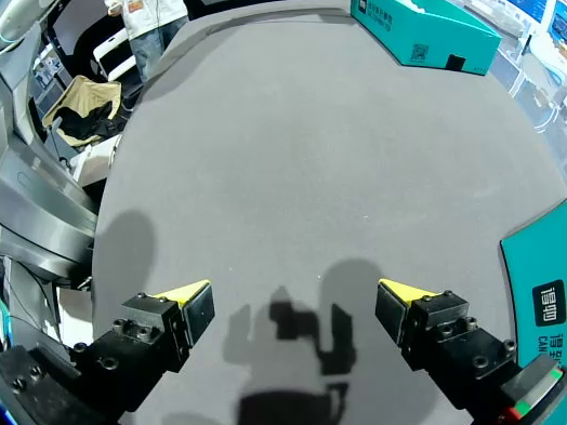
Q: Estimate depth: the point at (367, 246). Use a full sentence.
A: The depth of the point at (367, 246) is 0.242 m.
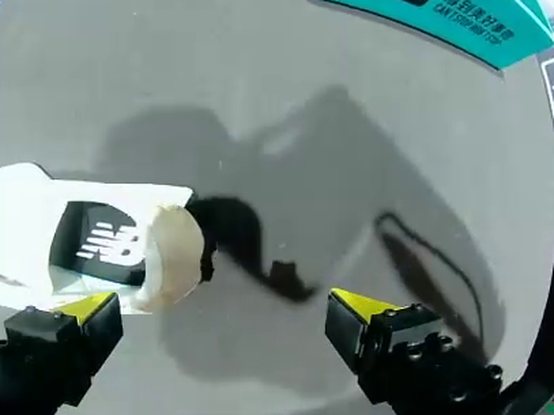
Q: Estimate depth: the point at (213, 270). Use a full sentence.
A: The depth of the point at (213, 270) is 0.238 m.
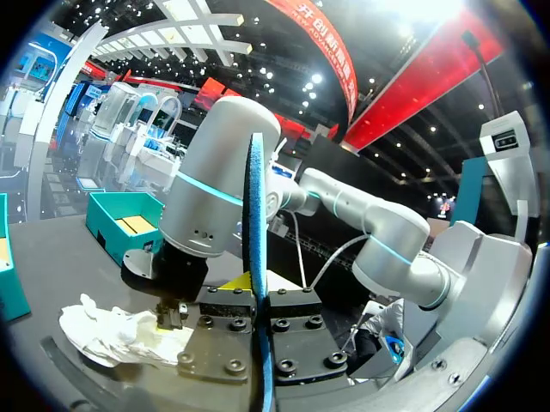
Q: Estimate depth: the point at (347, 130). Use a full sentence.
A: The depth of the point at (347, 130) is 5.222 m.
